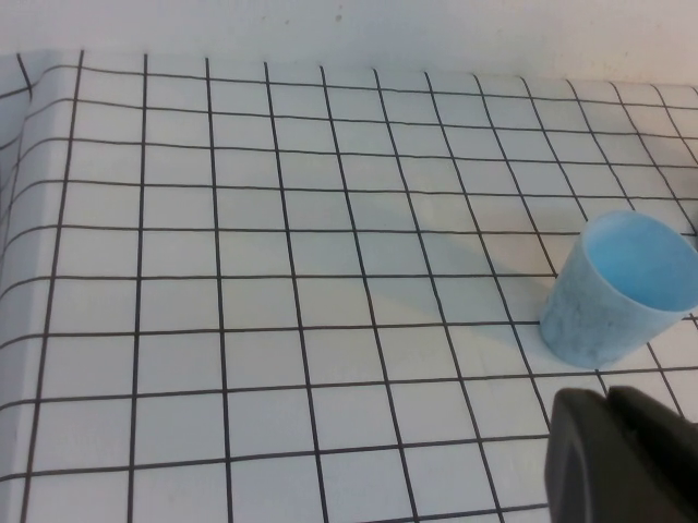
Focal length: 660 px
> What's the z-distance of the spot at pixel x=406, y=486 from the camera (inches)?
15.0
> How much distance lies between the spot at pixel x=305, y=448 and the spot at pixel x=616, y=308, point to point (inches)?
7.9
> Tell me the distance from the camera to the spot at pixel x=187, y=394. Report lengths in inches.
15.4
> the depth at the spot at pixel x=256, y=498 (inches)?
14.2
> Checking: how far is the spot at pixel x=146, y=344 from my camera right now (inches)?
16.0
> Which is nearer to the camera, would you say: the spot at pixel x=305, y=448 or the spot at pixel x=412, y=128?
spot at pixel x=305, y=448
> Need depth of the spot at pixel x=616, y=308 from the camera. Report lengths in inches.
15.5
